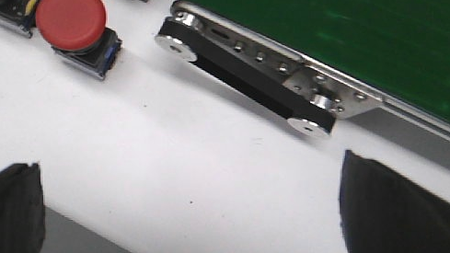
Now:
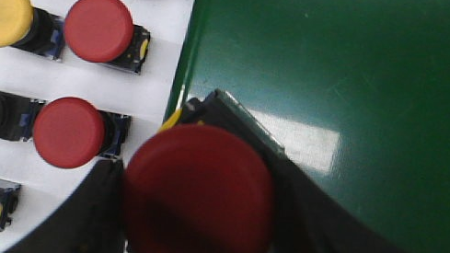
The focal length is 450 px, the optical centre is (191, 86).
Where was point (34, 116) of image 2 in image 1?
out of view
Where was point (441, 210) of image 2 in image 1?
[446, 53]
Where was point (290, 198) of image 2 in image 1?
on the gripper
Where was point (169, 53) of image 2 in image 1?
out of view
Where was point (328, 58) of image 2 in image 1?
out of view
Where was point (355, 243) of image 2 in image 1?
on the gripper
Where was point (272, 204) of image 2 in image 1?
out of view
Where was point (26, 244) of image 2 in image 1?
on the gripper
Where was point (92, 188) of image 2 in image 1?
on the gripper
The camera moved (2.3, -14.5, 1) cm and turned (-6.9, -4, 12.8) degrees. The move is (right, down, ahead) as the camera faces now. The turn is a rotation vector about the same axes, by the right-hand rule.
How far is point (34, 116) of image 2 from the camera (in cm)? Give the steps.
Same point in image 1: out of view, so can't triangulate
Depth ~ 30.5 cm
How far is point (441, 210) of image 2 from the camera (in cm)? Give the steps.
Same point in image 1: (446, 53)
Lens distortion: small
Without the rotation = (446, 53) rotated by (6.9, 4, -12.8) degrees = (475, -68)
Shift in y = -68 - 210 = -278 px
Pixels from centre = -68 - 86 = -154 px
Depth = (focal length * move down - pixels from centre * move ahead) / shift = (450 * (-14.5) - (-154) * 1) / (-278) = (-6525 - (-154)) / (-278) = -6371 / (-278) = 22.9 cm
